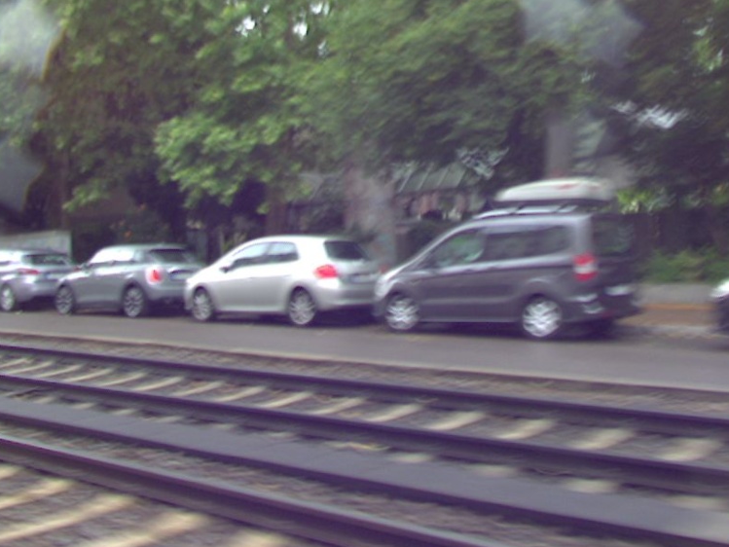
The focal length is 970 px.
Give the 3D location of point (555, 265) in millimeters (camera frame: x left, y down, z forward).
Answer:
(-2528, -112, 12785)

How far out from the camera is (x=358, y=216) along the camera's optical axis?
76.2 feet

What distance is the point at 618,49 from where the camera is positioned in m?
16.9

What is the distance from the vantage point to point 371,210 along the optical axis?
23.2m

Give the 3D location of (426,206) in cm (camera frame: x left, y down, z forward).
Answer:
(-188, -195, 2883)

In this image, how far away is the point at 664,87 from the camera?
1710cm

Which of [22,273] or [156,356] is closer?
[156,356]

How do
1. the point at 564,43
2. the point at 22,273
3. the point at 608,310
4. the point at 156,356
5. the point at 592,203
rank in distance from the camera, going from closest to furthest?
the point at 156,356, the point at 608,310, the point at 592,203, the point at 564,43, the point at 22,273

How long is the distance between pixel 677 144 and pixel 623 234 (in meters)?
3.35

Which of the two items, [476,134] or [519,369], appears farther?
[476,134]

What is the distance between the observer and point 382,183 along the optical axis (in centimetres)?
2329

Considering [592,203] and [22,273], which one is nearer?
[592,203]

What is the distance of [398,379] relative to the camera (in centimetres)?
935

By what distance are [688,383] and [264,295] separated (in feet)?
32.3

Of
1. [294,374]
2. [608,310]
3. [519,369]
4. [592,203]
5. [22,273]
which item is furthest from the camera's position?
[22,273]

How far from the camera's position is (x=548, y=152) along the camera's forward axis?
58.2 ft

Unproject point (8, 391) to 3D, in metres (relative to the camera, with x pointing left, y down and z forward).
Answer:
(3.48, 1.12, 9.63)

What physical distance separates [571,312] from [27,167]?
2290 centimetres

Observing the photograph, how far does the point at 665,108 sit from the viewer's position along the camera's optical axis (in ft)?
57.1

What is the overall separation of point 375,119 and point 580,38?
3873mm

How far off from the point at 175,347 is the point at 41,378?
161 cm

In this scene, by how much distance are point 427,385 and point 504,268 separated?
5196mm

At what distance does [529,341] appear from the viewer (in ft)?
41.4
